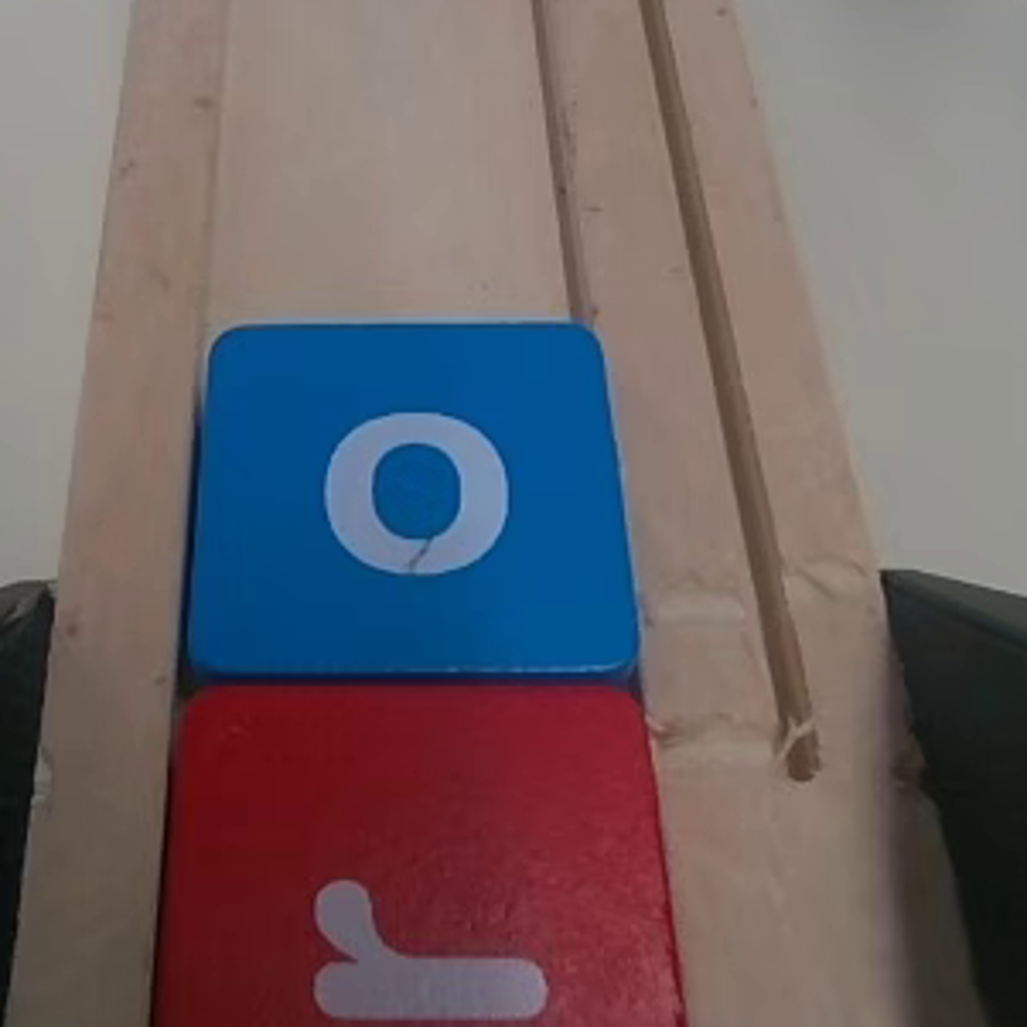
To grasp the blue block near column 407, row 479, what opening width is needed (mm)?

I'd estimate 30 millimetres.

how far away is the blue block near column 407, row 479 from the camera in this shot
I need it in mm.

It's roughly 96 millimetres from the lens.

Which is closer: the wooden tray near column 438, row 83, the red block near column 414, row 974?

I'd say the red block.

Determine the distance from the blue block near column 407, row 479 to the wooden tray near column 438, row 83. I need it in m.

Around 0.049 metres, point to point.

